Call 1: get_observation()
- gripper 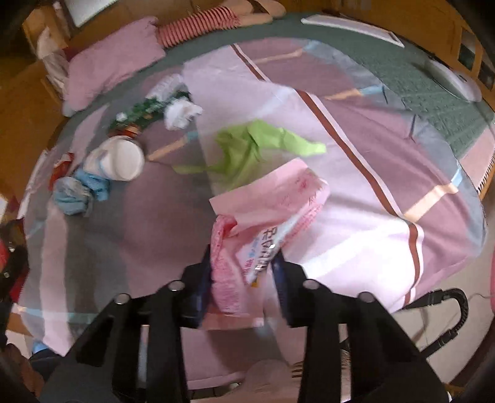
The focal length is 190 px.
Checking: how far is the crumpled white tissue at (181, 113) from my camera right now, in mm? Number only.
224

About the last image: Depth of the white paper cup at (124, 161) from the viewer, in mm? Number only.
201

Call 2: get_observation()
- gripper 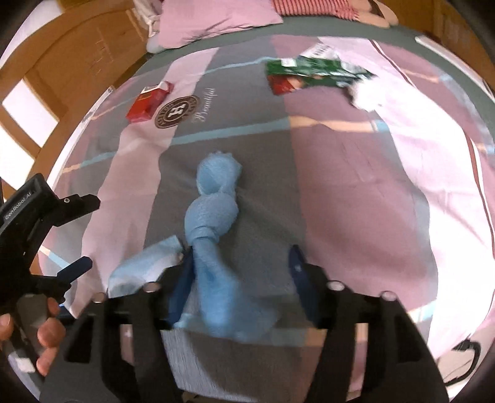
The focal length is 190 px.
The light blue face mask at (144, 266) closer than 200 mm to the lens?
Yes

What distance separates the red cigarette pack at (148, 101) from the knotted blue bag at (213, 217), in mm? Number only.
279

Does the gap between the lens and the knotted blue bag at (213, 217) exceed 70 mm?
Yes

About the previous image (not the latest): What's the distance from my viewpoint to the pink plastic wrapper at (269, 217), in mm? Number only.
109

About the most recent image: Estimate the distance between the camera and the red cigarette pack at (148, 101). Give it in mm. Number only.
274

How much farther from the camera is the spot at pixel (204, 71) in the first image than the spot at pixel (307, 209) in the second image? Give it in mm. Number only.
190

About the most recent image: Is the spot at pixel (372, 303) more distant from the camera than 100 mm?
No

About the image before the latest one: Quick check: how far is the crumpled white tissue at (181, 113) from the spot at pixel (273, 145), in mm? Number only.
136

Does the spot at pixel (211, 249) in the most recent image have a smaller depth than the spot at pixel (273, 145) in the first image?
Yes

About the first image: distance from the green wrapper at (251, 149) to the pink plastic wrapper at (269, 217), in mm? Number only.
85

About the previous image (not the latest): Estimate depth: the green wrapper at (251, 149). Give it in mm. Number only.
171

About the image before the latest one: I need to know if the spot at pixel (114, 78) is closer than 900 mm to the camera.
Yes

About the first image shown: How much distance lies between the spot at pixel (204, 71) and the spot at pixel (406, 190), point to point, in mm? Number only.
421

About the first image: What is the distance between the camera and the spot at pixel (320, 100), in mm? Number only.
192

